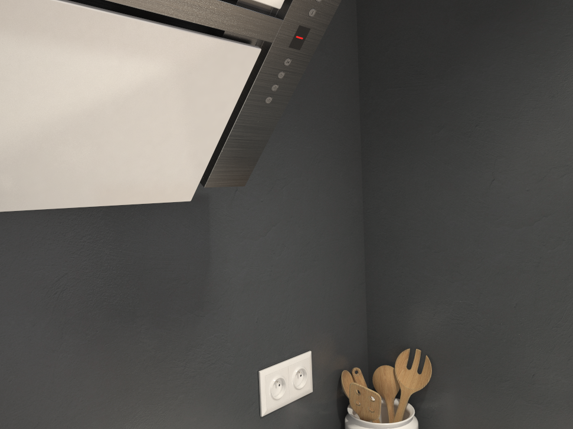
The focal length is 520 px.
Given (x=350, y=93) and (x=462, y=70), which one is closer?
(x=462, y=70)

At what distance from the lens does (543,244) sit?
3.10ft

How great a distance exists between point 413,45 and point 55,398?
3.00 feet

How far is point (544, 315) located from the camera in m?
0.95

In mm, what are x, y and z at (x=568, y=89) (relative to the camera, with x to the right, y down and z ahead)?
(482, -214, 901)

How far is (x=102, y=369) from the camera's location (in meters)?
0.72

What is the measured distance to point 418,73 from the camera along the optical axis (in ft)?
3.56

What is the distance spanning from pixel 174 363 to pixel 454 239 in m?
0.59

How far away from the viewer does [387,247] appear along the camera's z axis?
3.80ft

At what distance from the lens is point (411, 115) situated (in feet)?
3.61

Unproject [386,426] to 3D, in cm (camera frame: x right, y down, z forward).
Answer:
(20, 42, 103)

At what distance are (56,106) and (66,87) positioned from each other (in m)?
0.02

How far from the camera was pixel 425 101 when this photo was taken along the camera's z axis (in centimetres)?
108

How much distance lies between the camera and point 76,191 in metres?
0.60

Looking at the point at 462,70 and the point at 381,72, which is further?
the point at 381,72

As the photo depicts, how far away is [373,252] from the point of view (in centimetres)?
118

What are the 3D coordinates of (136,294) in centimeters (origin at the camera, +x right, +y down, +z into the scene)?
(-22, 12, 76)

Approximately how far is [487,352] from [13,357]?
829 mm

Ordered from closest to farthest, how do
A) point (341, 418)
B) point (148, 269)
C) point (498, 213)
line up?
point (148, 269)
point (498, 213)
point (341, 418)

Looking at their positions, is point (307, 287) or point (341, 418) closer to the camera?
point (307, 287)

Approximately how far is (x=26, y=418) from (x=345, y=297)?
679 mm

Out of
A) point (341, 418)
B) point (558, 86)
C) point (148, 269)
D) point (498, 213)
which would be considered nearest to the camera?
point (148, 269)

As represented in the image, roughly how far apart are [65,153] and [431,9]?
0.80 meters
